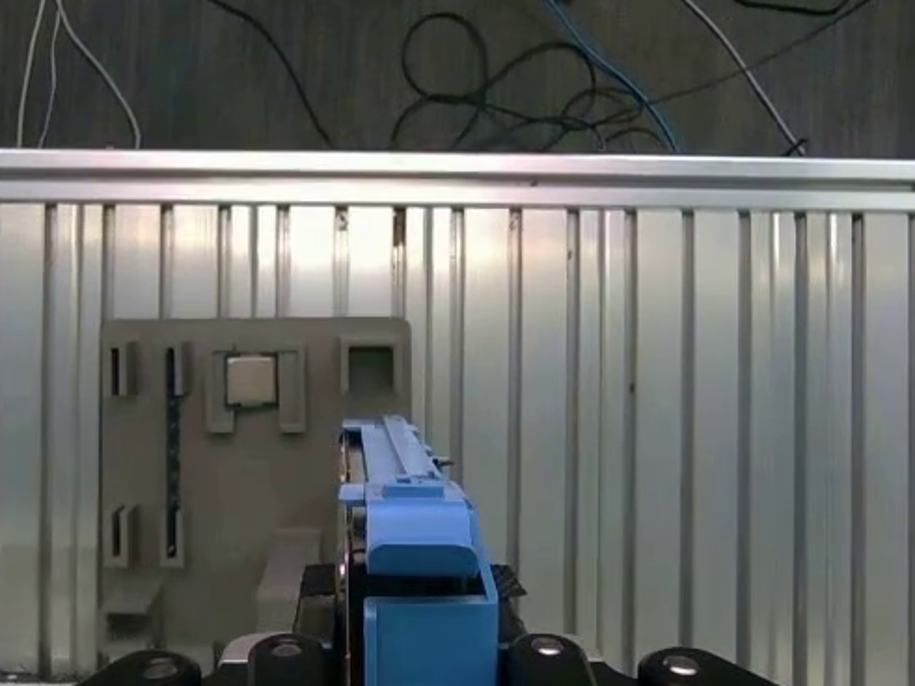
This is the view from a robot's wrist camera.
Pushing it toward the image centre, which direction does the small square chip seen at x=250, y=383 go: left or right?
right
The small square chip seen at x=250, y=383 would linger in the frame longest under a pan in which direction, right or left?
left
To find the grey fixture plate seen at x=258, y=420 in a copy of this photo flipped top-to-bottom, should you look on the right or left?
left
